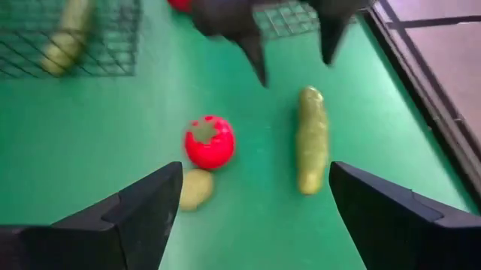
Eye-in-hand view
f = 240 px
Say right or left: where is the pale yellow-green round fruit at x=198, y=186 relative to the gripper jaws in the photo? left
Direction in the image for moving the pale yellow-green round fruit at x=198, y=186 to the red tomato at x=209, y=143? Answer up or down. up
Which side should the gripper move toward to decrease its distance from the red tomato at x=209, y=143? left
